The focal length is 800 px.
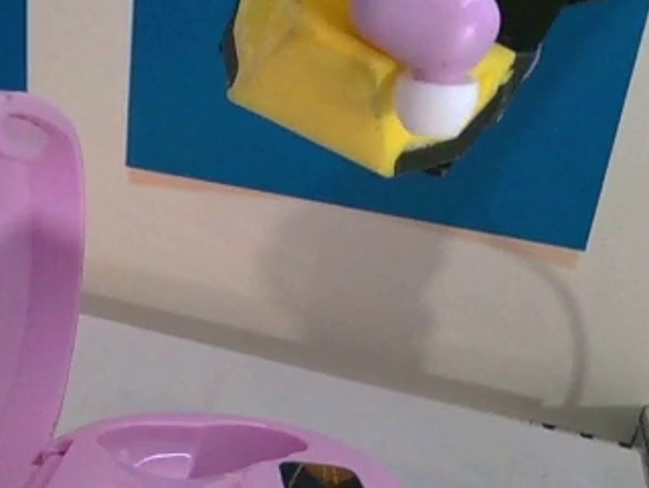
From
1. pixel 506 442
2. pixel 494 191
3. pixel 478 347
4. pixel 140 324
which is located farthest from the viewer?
pixel 140 324

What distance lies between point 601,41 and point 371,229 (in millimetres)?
235

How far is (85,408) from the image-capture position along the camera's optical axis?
23.05 inches

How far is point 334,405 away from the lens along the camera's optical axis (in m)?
0.644

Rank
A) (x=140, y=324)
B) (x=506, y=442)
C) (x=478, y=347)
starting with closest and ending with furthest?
(x=506, y=442), (x=478, y=347), (x=140, y=324)

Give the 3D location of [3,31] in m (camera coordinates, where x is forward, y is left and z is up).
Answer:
(0.747, 0.314, 0.209)

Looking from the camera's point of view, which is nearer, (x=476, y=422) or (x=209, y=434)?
(x=209, y=434)

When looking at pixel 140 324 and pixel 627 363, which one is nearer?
pixel 627 363

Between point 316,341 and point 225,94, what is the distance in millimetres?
249

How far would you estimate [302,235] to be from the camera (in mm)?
743

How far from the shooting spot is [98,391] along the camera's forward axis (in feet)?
1.999

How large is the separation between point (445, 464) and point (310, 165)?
283 mm

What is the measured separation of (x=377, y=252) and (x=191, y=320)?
20.4 centimetres

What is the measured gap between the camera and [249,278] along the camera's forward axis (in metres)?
0.768

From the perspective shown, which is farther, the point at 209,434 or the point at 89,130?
the point at 89,130

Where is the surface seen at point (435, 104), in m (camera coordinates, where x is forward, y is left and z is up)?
(0.120, -0.016, 0.020)

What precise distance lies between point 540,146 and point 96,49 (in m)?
0.405

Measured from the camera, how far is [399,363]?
2.492 feet

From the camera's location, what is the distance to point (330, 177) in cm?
72.0

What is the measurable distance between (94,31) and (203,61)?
112 millimetres

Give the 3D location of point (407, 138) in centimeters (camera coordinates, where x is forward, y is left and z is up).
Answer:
(13.9, -1.4, 1.8)

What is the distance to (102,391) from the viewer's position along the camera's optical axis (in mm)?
610

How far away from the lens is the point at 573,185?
2.225ft
